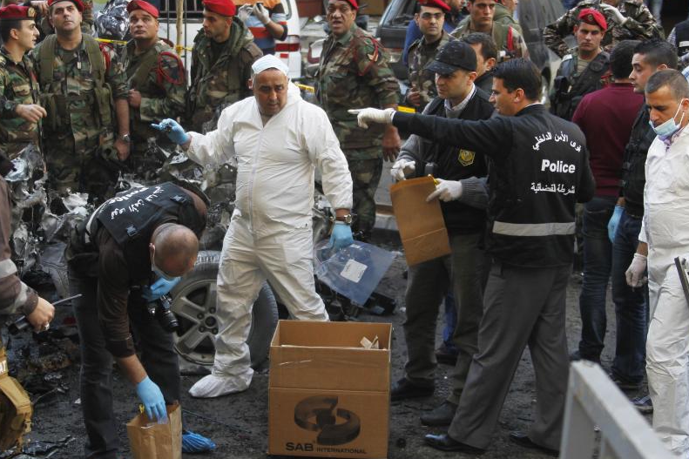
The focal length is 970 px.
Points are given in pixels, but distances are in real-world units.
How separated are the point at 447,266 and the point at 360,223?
2485mm

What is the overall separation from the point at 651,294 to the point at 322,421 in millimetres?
1832

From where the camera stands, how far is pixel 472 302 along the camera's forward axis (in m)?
5.54

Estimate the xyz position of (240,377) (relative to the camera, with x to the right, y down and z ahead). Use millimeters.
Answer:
(-625, 892, 5841)

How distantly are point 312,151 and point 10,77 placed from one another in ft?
9.19

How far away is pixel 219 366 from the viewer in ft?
19.0

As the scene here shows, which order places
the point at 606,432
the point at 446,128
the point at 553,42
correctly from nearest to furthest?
the point at 606,432 → the point at 446,128 → the point at 553,42

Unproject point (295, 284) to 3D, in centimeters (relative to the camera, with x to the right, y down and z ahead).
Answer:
(-28, 32, 559)

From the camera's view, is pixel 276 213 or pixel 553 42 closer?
pixel 276 213

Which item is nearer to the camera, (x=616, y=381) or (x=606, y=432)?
(x=606, y=432)

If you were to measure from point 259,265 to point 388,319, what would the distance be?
1799 mm

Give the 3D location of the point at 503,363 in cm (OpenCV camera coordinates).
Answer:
(83, 70, 507)

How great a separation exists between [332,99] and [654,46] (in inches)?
121

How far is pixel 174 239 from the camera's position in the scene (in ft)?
13.3

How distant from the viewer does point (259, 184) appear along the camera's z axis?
5485 millimetres

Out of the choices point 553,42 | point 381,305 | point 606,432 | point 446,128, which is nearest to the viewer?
point 606,432

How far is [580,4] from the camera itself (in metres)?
8.67

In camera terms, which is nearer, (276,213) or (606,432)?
(606,432)

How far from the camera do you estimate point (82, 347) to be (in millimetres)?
4858

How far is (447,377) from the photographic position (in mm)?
6232

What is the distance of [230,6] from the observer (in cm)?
749

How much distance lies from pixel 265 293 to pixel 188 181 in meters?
0.99

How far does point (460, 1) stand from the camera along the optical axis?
949 centimetres
